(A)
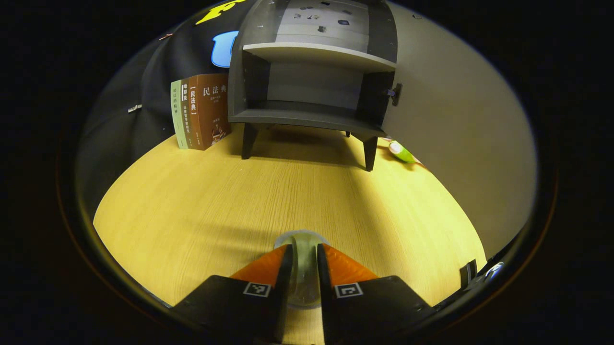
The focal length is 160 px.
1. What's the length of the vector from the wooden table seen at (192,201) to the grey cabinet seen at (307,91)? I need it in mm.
518 mm
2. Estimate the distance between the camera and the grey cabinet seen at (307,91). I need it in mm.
476 mm
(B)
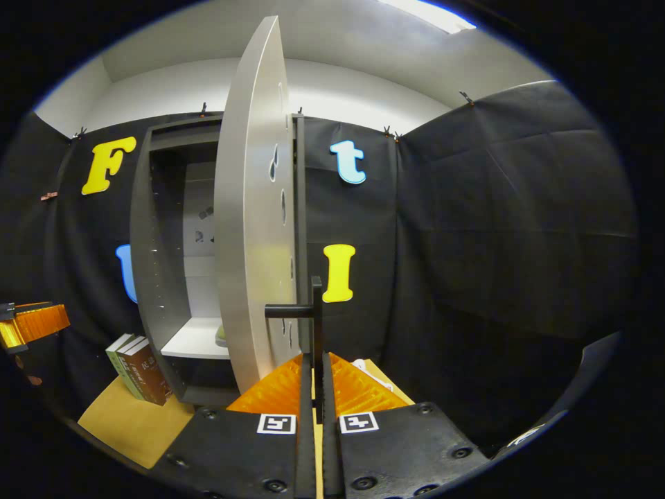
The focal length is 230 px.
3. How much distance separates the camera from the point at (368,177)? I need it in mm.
1020 mm
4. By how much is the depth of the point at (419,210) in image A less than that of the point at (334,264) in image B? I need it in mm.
667 mm
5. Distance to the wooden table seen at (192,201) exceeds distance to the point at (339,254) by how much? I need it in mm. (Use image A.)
110 mm
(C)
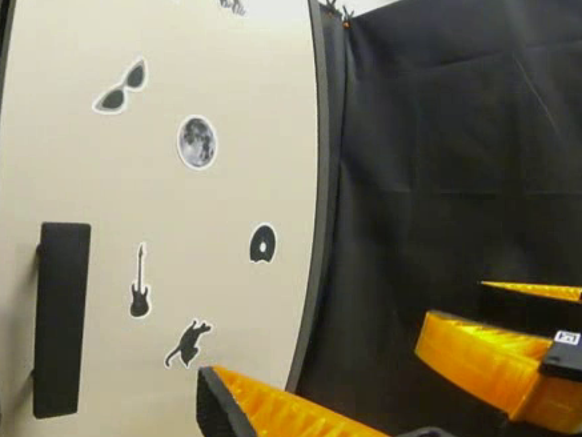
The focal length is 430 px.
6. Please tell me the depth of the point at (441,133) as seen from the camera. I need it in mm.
1076 mm
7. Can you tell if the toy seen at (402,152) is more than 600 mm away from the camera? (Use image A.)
no
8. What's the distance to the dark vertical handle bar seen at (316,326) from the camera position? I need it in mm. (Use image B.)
120 mm
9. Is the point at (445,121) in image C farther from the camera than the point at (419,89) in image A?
yes
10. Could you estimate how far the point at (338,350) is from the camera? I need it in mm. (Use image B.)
970 mm
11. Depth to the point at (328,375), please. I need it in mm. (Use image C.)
1109 mm
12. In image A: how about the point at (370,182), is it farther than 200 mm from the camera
yes
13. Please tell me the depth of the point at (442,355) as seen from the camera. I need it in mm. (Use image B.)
781 mm
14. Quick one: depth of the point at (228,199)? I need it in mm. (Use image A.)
251 mm
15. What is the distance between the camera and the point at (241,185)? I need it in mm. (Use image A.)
285 mm
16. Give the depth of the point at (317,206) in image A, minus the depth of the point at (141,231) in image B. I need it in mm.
-61 mm
